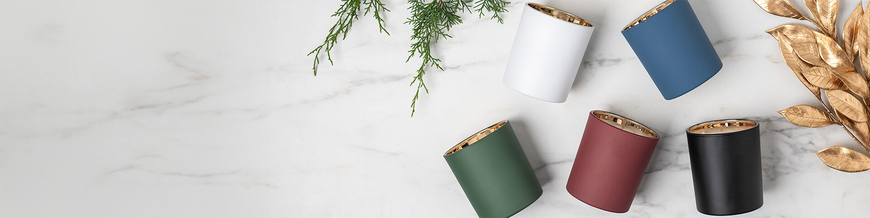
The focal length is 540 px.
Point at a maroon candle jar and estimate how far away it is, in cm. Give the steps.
Location: (611, 161)
Edge pixels: (594, 206), (626, 119)
Size in the image = sqrt((626 - 594)^2 + (206 - 119)^2) = 93 px
Real size: about 9.6 cm
Depth = focal length * real size / size in the image = 540 * 9.6 / 93 = 55.7 cm
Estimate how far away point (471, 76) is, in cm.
62.2
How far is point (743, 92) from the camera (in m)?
0.60
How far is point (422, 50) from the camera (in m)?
0.61
